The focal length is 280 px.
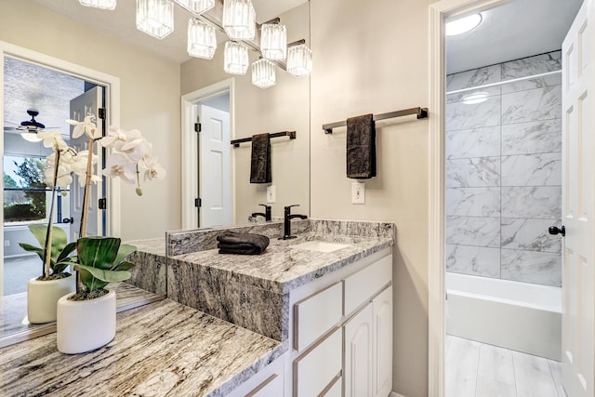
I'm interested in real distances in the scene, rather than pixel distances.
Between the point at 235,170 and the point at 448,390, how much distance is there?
1.82 meters

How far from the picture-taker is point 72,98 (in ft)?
2.68

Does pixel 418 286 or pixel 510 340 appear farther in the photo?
pixel 510 340

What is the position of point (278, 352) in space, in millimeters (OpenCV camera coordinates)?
(-50, 402, 724)

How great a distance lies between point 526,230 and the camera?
265cm

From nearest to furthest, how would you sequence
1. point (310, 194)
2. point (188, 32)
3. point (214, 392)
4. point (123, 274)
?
1. point (214, 392)
2. point (123, 274)
3. point (188, 32)
4. point (310, 194)

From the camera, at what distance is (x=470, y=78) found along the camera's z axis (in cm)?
292

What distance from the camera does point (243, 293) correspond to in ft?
2.73

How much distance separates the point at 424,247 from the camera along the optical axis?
1.50m

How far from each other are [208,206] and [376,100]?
3.70 ft

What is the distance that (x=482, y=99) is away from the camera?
2.85 m

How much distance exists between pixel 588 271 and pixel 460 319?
1276mm

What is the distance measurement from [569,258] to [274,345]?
1.81m

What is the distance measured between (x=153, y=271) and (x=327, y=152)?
1.21 metres

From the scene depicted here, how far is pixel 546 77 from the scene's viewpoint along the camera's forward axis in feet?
8.38

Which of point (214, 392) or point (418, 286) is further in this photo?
point (418, 286)

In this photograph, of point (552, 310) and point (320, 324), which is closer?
point (320, 324)

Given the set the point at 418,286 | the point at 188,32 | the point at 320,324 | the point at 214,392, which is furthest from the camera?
the point at 418,286

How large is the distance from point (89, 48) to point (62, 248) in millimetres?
616

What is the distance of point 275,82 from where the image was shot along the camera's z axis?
5.63ft

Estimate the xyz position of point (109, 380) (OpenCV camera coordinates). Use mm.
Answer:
(-373, 361, 550)

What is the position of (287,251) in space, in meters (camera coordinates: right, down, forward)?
(-0.04, 0.24, 1.24)

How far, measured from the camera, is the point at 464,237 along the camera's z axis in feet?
9.77
